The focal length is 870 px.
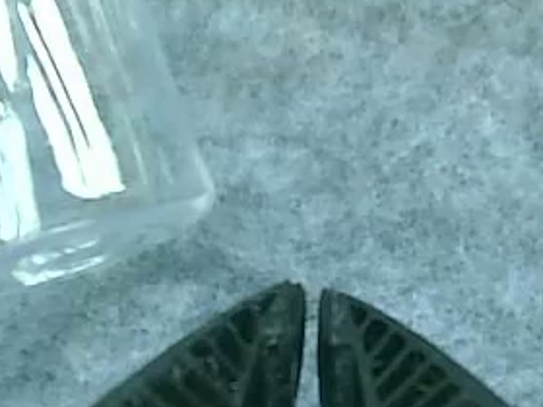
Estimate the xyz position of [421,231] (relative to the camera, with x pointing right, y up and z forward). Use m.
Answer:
(0.024, -0.004, 0.136)

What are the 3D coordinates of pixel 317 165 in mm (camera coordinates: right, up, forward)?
(7, 6, 139)

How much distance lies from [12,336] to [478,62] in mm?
85

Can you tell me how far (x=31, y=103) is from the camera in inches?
5.80

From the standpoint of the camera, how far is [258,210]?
140 millimetres

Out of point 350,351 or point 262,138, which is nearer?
point 350,351

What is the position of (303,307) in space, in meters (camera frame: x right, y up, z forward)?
(0.005, -0.015, 0.128)

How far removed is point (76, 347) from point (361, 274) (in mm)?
46

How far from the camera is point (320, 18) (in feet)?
0.46

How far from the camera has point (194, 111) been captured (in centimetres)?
14.3

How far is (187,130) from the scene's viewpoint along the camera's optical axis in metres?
0.14

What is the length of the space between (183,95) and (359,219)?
3.5 cm

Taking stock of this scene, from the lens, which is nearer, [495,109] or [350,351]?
[350,351]

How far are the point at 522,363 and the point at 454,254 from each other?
0.02 metres

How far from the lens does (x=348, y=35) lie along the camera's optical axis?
0.460 ft

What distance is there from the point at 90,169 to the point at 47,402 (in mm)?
37

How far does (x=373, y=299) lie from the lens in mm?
137

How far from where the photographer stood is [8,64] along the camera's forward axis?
0.15m

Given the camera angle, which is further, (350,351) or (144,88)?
(144,88)

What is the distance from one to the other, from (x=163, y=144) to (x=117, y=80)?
1.3 cm

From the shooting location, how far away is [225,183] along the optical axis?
141mm
